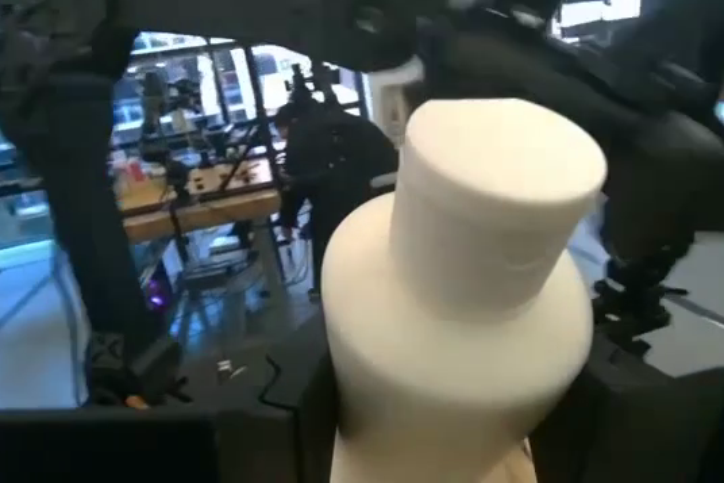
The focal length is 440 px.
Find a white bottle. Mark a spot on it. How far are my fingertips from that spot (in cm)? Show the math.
Where the fingertips would meet: pixel (416, 319), depth ≈ 11.0 cm
White bottle: pixel (461, 288), depth ≈ 6.6 cm
Forward = object depth - fingertip depth = 6.6 - 11.0 = -4.4 cm
Right of the fingertips ≈ 0.3 cm
Down from the fingertips ≈ -1.2 cm
Straight-line distance = √(forward² + right² + down²) = √((-4.4)² + 0.3² + (-1.2)²) = 4.6 cm
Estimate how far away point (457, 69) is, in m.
0.239
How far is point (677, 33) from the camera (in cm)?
20.8
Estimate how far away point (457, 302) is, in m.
0.068
